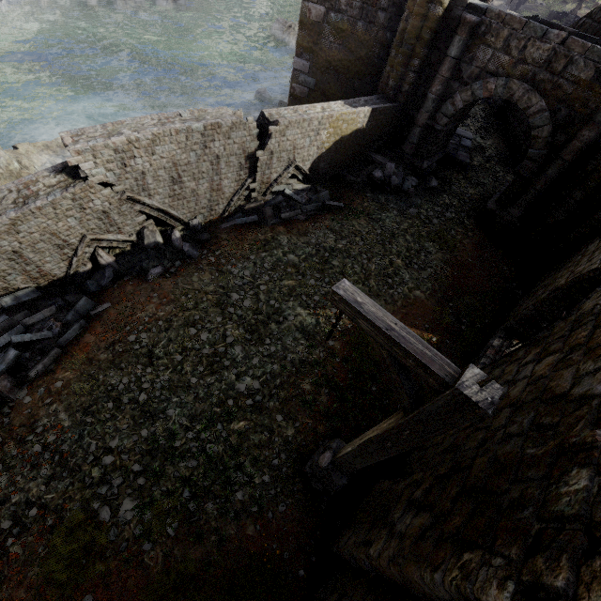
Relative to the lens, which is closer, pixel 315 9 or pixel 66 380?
pixel 66 380

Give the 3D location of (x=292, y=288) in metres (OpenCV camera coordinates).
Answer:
(-0.22, -0.33, 8.38)

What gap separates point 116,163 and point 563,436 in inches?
352

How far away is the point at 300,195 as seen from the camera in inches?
398

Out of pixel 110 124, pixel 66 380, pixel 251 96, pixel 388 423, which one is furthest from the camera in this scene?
pixel 251 96

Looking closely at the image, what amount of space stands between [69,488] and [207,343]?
3.51 meters

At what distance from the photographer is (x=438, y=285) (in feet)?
30.4

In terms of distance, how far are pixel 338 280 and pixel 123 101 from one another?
1952 cm

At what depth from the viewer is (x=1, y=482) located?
208 inches

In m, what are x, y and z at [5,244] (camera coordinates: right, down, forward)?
(-6.31, -1.19, 6.42)

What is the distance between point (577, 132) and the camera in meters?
8.36

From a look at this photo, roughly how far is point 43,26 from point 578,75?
31.0 m

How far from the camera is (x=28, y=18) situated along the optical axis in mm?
20672

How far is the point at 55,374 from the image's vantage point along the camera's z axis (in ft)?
21.2

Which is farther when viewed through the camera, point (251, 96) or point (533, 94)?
point (251, 96)

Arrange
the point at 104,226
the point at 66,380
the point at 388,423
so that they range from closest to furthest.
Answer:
the point at 388,423
the point at 66,380
the point at 104,226

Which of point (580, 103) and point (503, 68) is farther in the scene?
point (503, 68)

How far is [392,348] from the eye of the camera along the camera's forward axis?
8.45ft

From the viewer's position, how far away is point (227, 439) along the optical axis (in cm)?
609

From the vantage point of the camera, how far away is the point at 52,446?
5.66 metres

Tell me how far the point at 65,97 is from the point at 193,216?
17.0 metres

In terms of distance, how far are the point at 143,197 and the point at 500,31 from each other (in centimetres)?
1076

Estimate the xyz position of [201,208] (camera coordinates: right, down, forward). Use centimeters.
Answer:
(-296, -274, 899)
